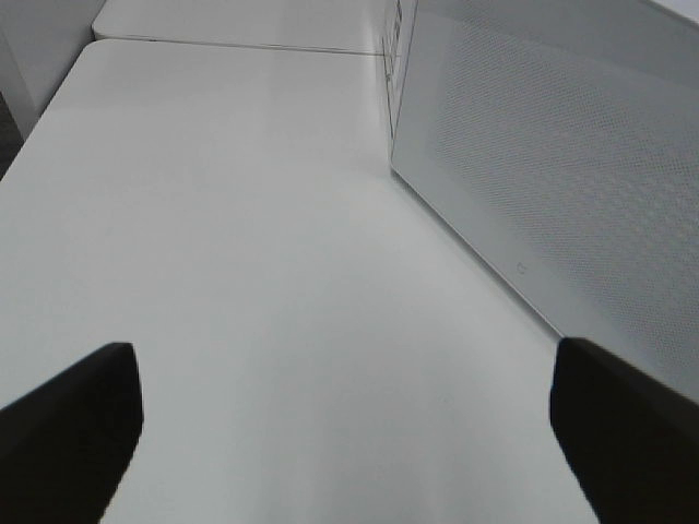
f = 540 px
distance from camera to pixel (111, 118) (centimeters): 56.0
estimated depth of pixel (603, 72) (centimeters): 29.9
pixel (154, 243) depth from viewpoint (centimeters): 44.5
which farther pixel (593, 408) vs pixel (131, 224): pixel (131, 224)
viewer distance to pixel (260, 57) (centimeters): 65.9
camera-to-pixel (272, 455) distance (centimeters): 33.1
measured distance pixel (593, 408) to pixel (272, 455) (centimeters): 26.5
